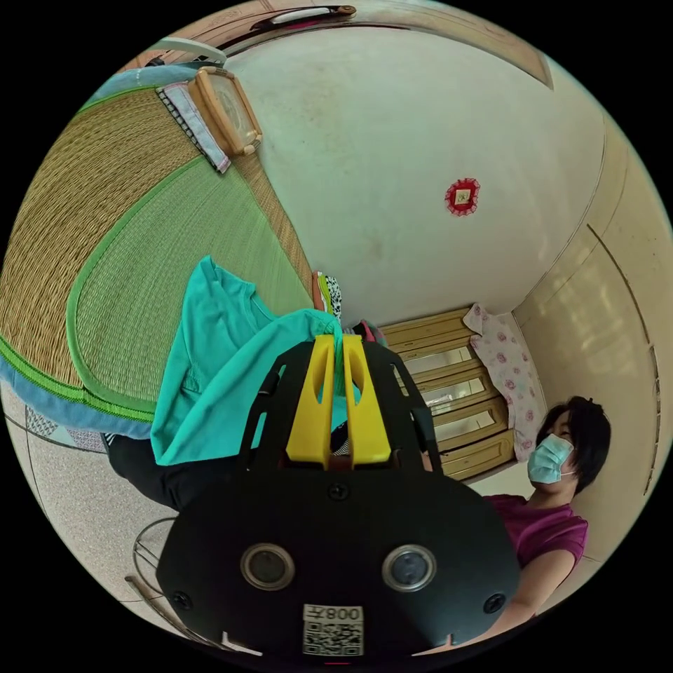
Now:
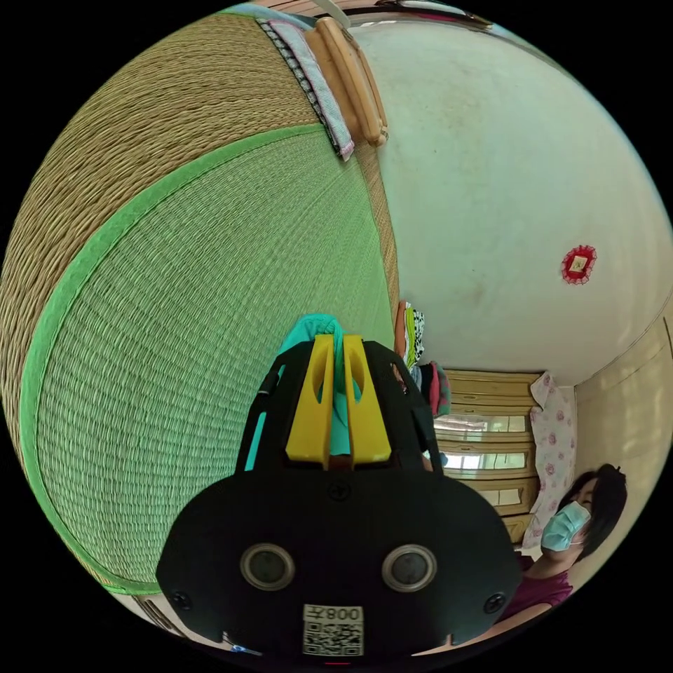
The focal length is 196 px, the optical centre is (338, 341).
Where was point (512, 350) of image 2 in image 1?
[432, 290]
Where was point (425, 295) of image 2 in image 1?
[332, 261]
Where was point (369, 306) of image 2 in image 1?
[265, 267]
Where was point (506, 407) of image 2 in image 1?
[446, 343]
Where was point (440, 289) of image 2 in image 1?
[343, 252]
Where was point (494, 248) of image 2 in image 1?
[376, 204]
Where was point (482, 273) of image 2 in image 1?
[374, 228]
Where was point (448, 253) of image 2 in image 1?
[337, 219]
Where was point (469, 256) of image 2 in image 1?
[356, 217]
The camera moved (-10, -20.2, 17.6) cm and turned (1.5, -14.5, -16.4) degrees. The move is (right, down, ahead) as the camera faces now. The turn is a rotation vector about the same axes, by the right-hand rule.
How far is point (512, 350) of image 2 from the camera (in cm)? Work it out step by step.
Same point in image 1: (432, 290)
Lens distortion: too large to triangulate
Depth by eye ~ 141.7 cm
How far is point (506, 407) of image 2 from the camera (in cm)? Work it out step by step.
Same point in image 1: (446, 343)
Lens distortion: too large to triangulate
Depth by eye ~ 159.2 cm
